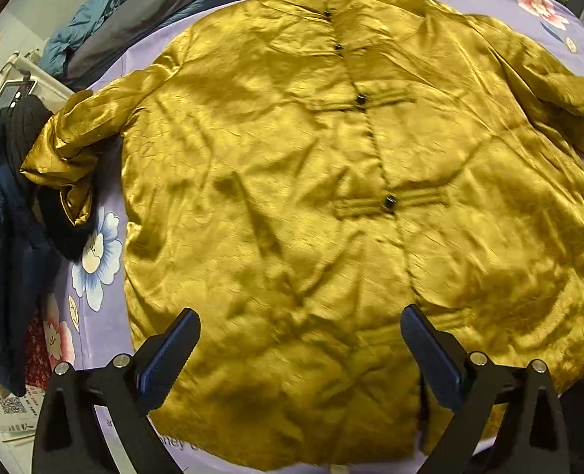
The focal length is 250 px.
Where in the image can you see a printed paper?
[12,405]

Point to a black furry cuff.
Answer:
(63, 230)

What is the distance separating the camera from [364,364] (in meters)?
0.172

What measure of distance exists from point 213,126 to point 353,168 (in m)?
0.149

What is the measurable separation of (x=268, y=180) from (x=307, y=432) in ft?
0.740

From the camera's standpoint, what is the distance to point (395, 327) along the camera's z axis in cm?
17.1

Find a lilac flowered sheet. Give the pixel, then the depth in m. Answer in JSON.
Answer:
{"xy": [98, 328], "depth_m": 0.270}

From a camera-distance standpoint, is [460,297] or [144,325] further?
[144,325]

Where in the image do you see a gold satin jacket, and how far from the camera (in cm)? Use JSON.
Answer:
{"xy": [302, 166], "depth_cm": 20.7}

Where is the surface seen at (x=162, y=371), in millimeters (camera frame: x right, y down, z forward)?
(-46, 47, 70)

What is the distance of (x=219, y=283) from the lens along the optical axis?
207 millimetres

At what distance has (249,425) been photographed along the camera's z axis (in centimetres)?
18.1

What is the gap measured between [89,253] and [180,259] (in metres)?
0.228

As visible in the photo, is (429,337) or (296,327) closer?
(429,337)

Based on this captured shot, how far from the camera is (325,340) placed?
0.598 feet

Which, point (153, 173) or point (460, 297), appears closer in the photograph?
point (460, 297)

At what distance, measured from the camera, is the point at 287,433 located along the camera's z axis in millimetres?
172

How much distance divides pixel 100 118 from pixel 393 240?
1.181ft

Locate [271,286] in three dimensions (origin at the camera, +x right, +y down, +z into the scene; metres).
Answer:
(-0.017, 0.040, 0.197)

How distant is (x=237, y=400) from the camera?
0.611ft

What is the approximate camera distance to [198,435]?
0.613 ft
